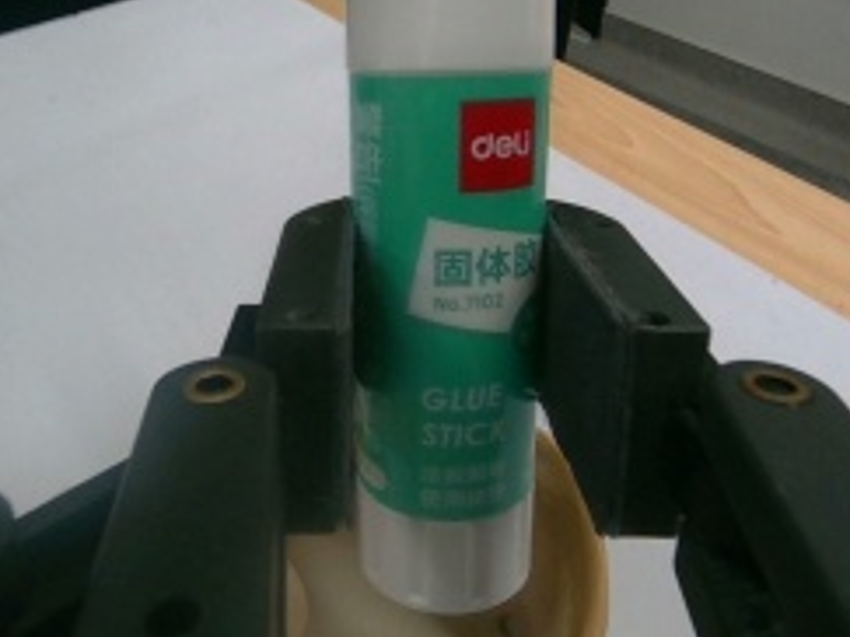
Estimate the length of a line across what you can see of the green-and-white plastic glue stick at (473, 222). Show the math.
Real size ≈ 2.4 cm
Endpoints: (355, 222), (543, 222)
Apparent size = 543 - 355 = 188 px
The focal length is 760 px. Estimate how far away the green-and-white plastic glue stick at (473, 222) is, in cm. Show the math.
Distance = focal length · real size / apparent size = 760 · 2.4 / 188 = 9.7 cm
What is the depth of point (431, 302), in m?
0.09
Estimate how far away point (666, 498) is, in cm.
7.9
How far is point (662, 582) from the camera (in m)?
0.20
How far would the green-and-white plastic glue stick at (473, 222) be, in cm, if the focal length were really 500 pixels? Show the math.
Distance = focal length · real size / apparent size = 500 · 2.4 / 188 = 6.4 cm
